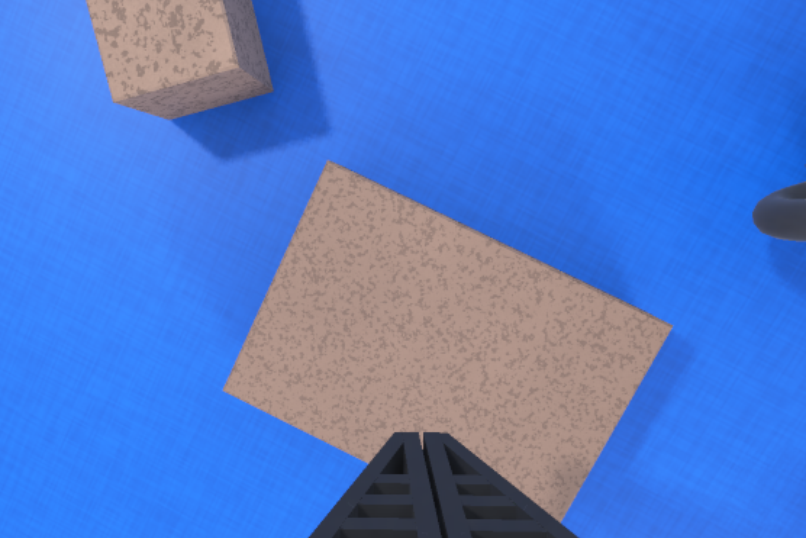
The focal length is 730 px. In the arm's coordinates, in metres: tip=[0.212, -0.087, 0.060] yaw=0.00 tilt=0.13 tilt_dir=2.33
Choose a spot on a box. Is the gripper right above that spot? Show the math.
Box: pixel (441, 341)
Where the gripper would land: (424, 371)
Offset right in the picture ~ 0.005 m
Offset up in the picture ~ 0.009 m
Picture right, in the arm's axes = (cos(yaw), sin(yaw)) = (cos(0.00), sin(0.00)) = (1.000, 0.000)
Picture up, in the arm's axes = (-sin(yaw), cos(yaw)) = (0.000, 1.000)
Move = offset right * picture right + offset up * picture up = 0.005 * (1.000, 0.000) + 0.009 * (0.000, 1.000) = (0.005, 0.009) m
New position = tip + move = (0.212, -0.087) + (0.005, 0.009) = (0.217, -0.078) m
Distance to move = sqrt(0.005**2 + 0.009**2) = 0.010 m
Lined up (within 0.02 m)? 0.010 < 0.02, so yes
